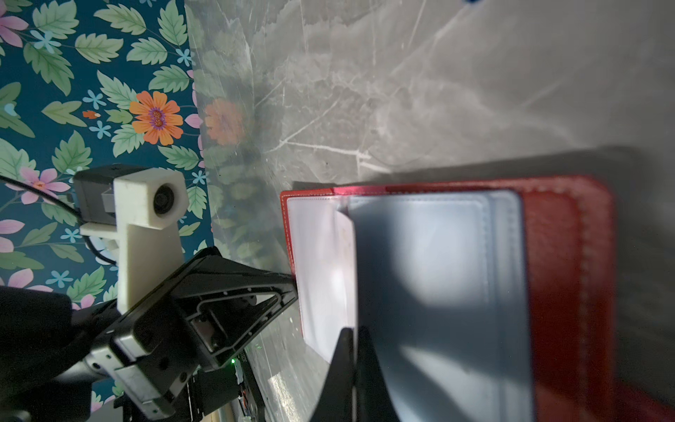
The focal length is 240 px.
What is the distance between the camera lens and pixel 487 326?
0.07m

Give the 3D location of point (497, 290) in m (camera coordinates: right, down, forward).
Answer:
(0.043, 0.022, 0.067)

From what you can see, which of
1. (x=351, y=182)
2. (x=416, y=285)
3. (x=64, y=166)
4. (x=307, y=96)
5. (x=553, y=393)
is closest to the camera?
(x=553, y=393)

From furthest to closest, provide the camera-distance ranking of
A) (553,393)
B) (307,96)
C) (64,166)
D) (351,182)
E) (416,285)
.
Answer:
(64,166), (307,96), (351,182), (416,285), (553,393)

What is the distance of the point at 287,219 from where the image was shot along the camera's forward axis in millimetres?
173

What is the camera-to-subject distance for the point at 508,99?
2.41 inches

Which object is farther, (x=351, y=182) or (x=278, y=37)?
(x=278, y=37)

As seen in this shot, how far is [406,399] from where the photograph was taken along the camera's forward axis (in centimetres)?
10.0

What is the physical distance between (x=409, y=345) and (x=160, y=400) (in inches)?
6.35

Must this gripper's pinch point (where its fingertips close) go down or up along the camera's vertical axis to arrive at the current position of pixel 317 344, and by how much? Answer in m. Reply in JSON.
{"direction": "down", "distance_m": 0.035}

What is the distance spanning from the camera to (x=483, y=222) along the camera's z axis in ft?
0.22

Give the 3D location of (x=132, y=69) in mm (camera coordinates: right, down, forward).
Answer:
(-450, -271, 500)

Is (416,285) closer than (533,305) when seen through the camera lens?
No

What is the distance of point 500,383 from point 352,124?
10.2 centimetres

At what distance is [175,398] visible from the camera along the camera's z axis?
15.5 centimetres

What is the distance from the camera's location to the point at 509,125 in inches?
2.43

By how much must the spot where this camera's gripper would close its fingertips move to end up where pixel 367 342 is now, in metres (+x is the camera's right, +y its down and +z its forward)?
(0.007, -0.007, -0.013)

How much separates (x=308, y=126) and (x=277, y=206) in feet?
0.26

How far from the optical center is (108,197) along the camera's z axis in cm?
14.0

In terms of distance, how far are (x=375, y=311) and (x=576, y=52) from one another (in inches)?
3.98

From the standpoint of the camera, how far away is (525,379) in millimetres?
64

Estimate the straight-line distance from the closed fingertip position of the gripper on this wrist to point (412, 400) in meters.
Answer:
0.04

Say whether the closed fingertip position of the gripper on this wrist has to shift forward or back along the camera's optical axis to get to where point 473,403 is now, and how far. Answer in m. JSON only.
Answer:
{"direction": "back", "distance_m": 0.018}

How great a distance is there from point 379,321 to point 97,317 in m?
0.20

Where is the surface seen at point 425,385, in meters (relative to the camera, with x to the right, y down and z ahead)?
(0.031, 0.064, 0.091)

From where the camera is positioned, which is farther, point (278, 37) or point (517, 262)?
point (278, 37)

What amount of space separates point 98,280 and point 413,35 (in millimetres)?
789
